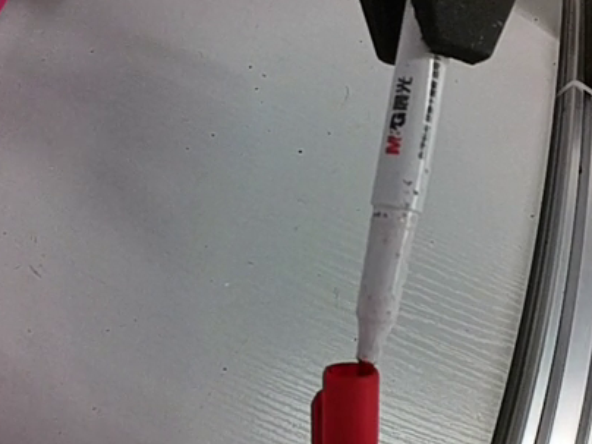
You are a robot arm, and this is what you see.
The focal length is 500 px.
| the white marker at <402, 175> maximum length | 6.1cm |
